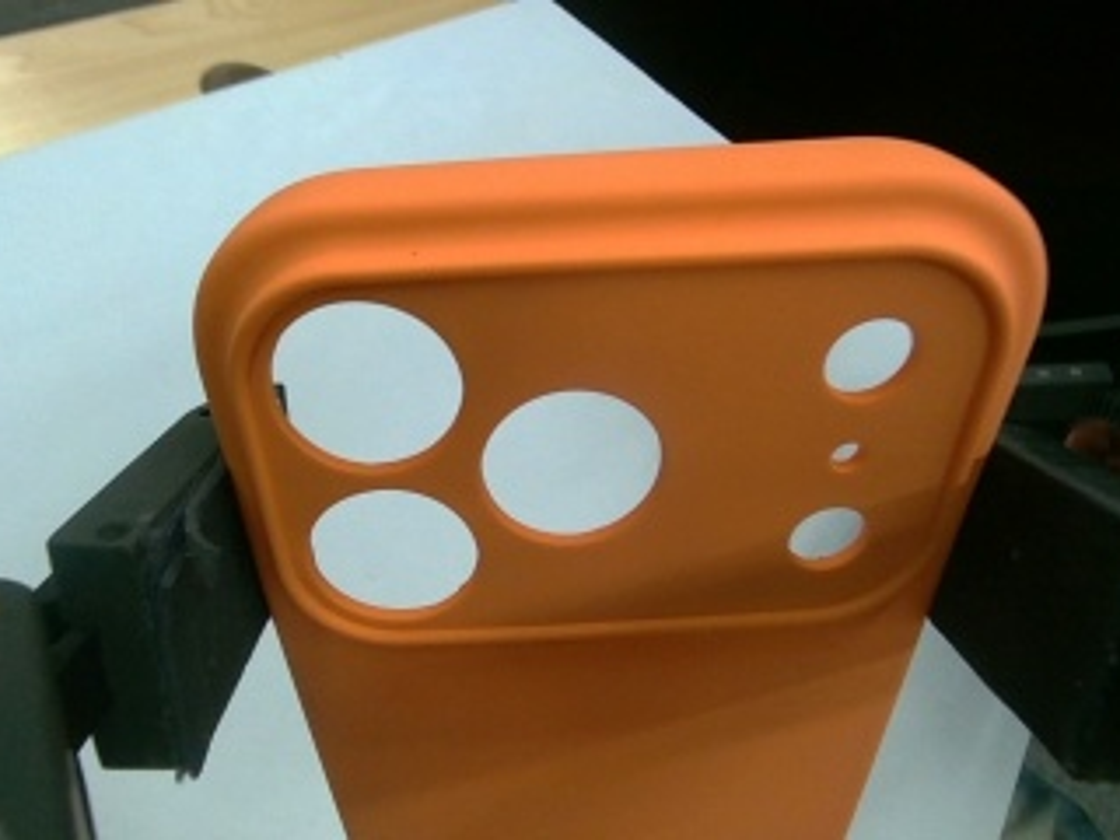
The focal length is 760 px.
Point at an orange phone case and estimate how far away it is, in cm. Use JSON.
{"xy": [645, 687], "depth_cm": 9.1}
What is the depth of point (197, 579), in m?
0.075
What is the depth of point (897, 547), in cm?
8.2
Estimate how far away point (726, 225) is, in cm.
6.5
